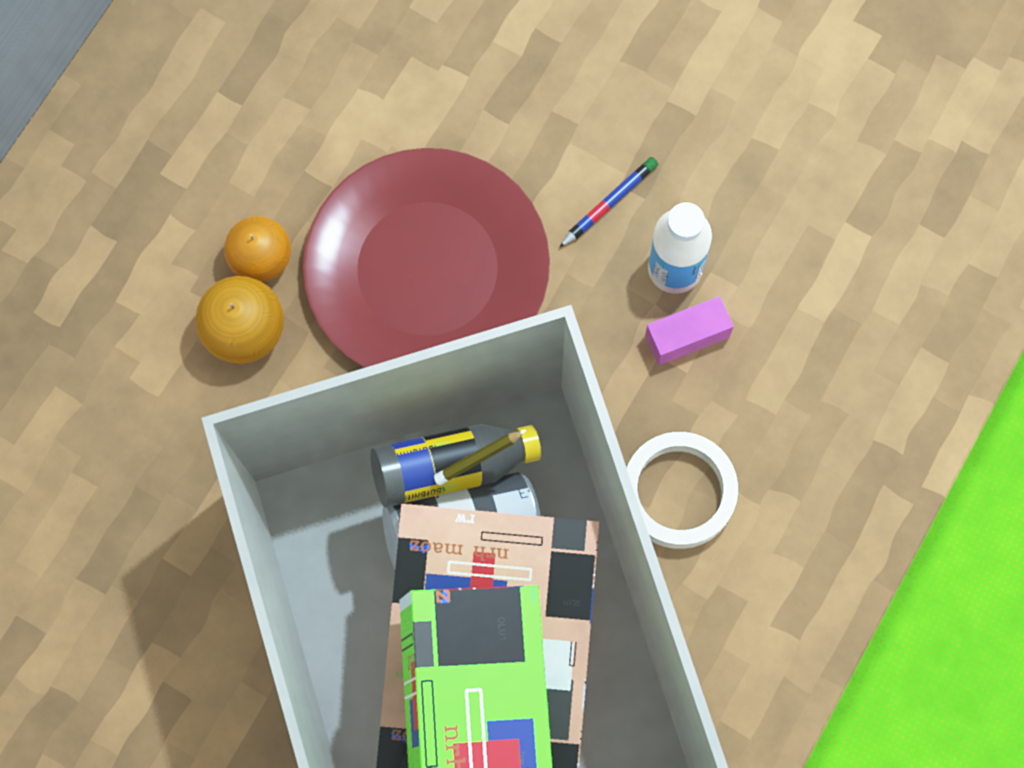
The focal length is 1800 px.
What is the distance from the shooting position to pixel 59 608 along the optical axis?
1577 millimetres

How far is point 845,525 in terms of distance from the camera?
158.7 centimetres

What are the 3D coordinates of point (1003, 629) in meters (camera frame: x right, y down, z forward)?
(0.601, 0.300, 2.204)

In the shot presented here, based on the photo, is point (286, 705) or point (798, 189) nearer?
point (286, 705)

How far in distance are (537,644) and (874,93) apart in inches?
26.03

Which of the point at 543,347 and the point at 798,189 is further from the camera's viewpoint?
the point at 798,189

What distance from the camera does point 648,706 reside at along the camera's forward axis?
5.071 ft

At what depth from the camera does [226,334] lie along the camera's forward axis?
1.571 m

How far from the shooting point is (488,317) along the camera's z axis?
1632 mm

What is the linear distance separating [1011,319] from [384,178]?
58.6 cm

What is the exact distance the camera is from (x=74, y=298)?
1.650 metres

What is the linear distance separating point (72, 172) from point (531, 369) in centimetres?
48.9

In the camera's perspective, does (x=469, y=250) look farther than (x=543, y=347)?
Yes

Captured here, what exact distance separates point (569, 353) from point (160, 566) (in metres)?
0.419

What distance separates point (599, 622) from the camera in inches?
61.60

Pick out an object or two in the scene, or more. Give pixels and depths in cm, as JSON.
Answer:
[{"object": "pencil", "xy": [477, 457], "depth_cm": 143.8}, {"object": "marker", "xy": [610, 200], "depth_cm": 165.6}]

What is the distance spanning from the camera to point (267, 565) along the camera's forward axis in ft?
4.848

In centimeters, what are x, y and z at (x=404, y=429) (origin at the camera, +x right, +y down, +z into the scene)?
(-9.5, 4.0, 158.9)
